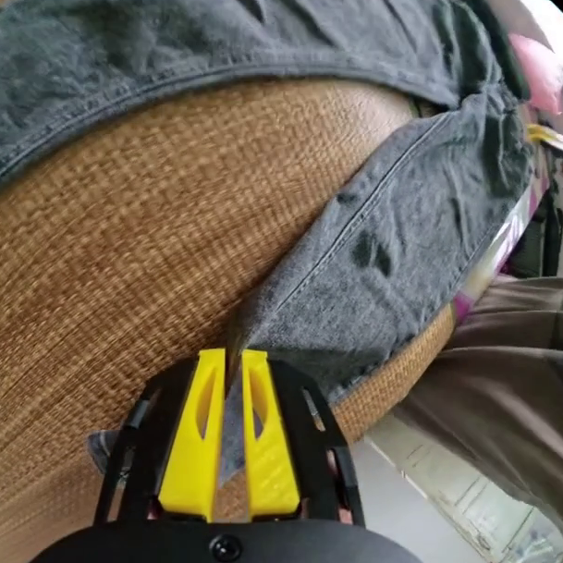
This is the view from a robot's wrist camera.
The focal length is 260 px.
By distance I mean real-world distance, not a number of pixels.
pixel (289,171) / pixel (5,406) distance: 39 cm
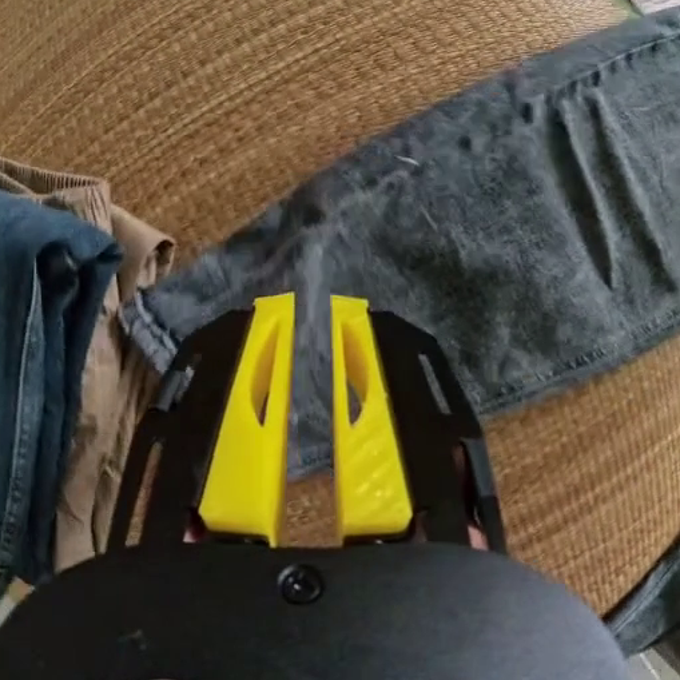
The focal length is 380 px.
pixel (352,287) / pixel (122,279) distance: 19 cm
